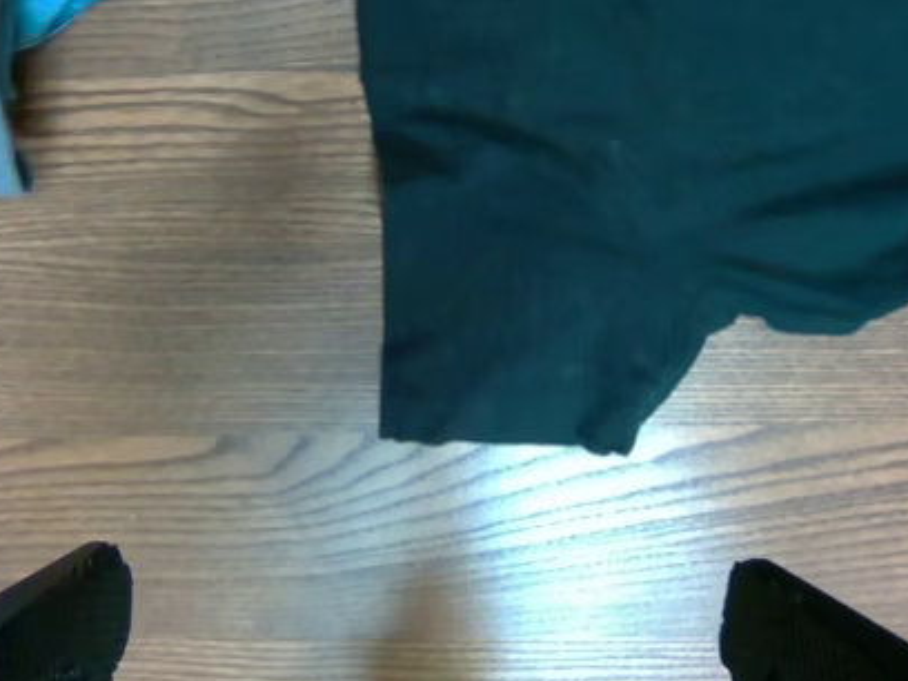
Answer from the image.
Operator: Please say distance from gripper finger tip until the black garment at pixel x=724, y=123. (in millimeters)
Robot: 253mm
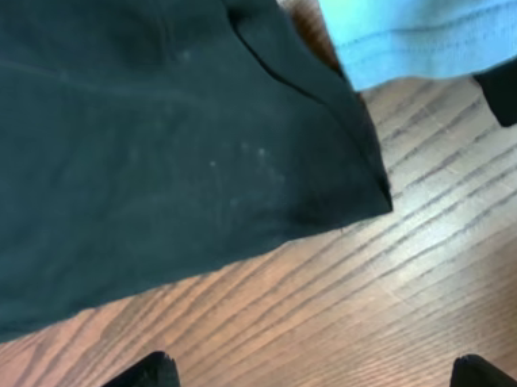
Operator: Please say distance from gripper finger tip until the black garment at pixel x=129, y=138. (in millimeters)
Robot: 128mm
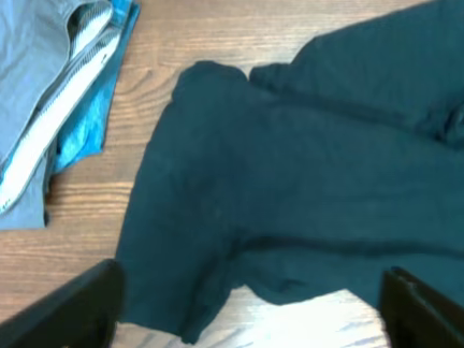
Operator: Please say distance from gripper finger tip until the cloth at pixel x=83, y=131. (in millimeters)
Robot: 315mm
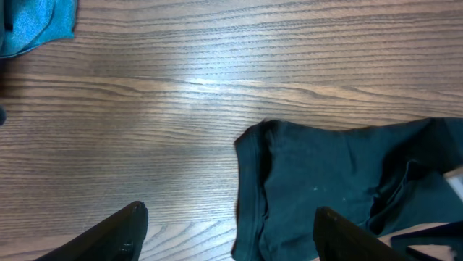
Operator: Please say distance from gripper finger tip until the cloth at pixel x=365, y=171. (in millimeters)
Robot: 262mm
